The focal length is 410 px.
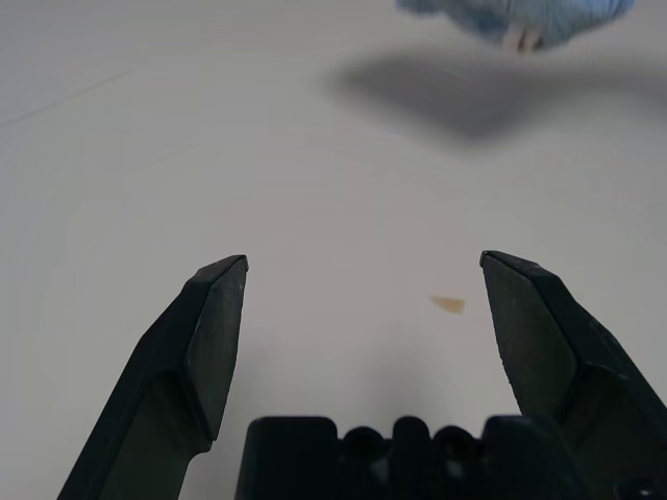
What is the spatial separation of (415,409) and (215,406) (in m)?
0.114

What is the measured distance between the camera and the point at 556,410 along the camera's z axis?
83mm

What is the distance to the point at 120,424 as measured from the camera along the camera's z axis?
0.065 meters

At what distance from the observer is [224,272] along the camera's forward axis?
104mm

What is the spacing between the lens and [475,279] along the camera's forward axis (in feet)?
0.754

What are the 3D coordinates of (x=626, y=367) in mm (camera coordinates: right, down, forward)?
(55, 22, 77)

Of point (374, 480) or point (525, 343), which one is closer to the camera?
point (374, 480)

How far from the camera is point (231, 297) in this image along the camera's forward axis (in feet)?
0.353

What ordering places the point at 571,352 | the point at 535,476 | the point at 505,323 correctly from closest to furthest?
the point at 535,476, the point at 571,352, the point at 505,323

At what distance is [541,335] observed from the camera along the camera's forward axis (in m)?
0.091

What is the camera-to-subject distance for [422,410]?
0.588 feet

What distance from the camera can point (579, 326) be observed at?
85 mm

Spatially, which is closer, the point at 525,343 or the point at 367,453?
the point at 367,453

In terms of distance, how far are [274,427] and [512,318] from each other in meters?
0.070

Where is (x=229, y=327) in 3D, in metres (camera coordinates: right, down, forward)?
(-0.027, 0.019, 0.105)

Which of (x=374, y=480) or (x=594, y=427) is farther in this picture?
(x=594, y=427)

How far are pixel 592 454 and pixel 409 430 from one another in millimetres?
44

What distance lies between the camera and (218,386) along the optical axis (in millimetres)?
92

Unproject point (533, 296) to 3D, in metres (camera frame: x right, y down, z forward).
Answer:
(0.047, 0.011, 0.097)

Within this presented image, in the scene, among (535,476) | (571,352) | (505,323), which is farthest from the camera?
(505,323)
